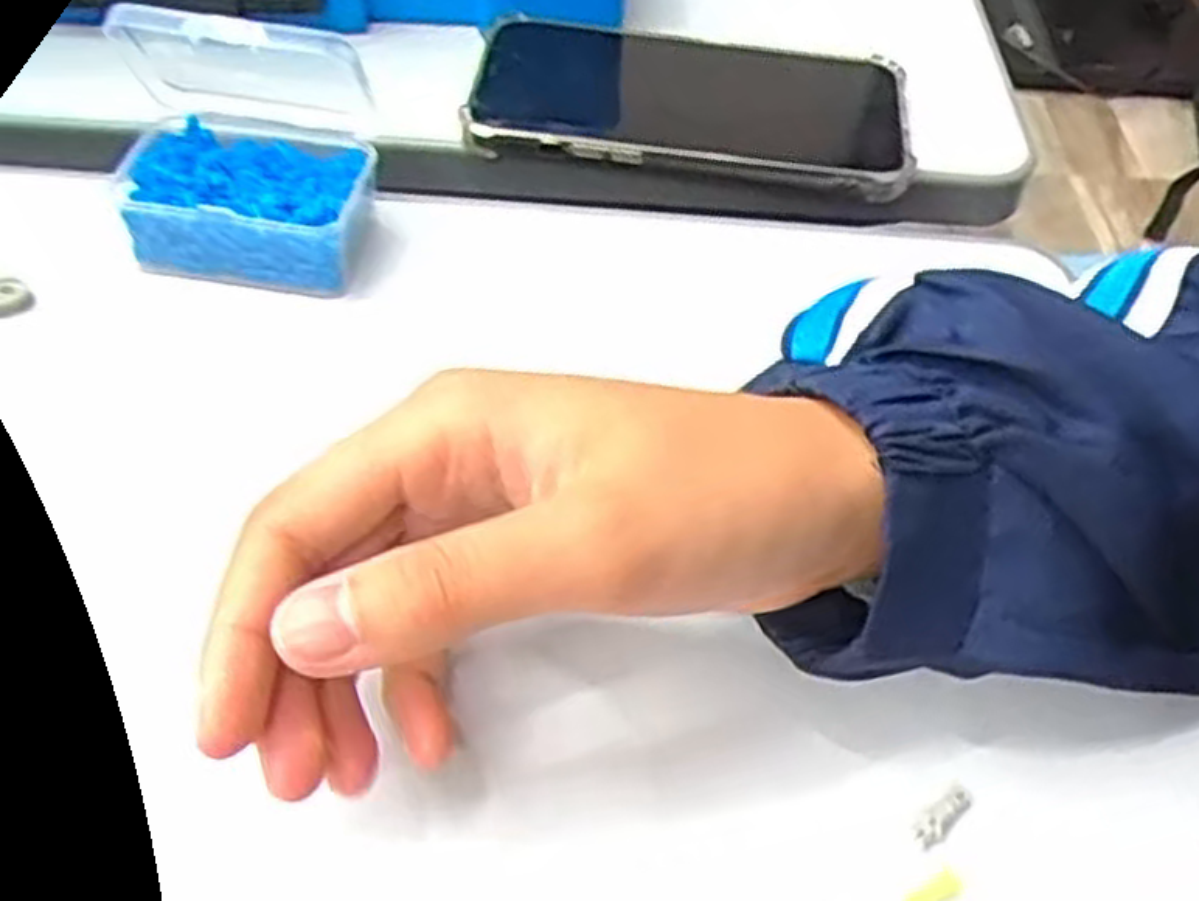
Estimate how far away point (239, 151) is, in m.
0.36
